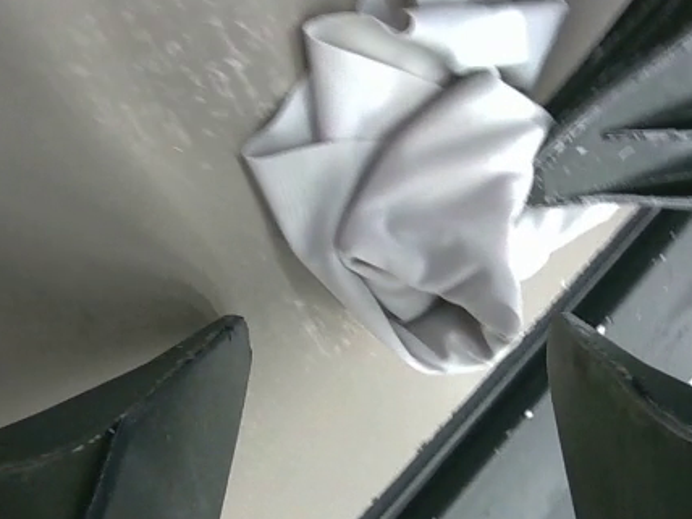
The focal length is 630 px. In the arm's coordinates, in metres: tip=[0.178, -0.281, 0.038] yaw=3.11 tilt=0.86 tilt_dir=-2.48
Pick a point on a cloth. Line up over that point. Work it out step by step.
Cloth: pixel (392, 165)
Where the gripper would land: (350, 305)
Error right in the image ≈ 0.014 m
Error up in the image ≈ 0.034 m
Image right, in the arm's axes = (cos(yaw), sin(yaw)) = (cos(3.11), sin(3.11)) = (-1.000, 0.032)
Image up, in the arm's axes = (-sin(yaw), cos(yaw)) = (-0.032, -1.000)
Move = error right × image right + error up × image up = 0.014 × (-1.000, 0.032) + 0.034 × (-0.032, -1.000) = (-0.015, -0.034) m
Goal = tip + move = (0.178, -0.281) + (-0.015, -0.034) = (0.163, -0.315) m
Distance to move = √((-0.015)² + (-0.034)²) = 0.037 m
Lined up before moving (within 0.02 m)? 0.037 ≥ 0.02, so no
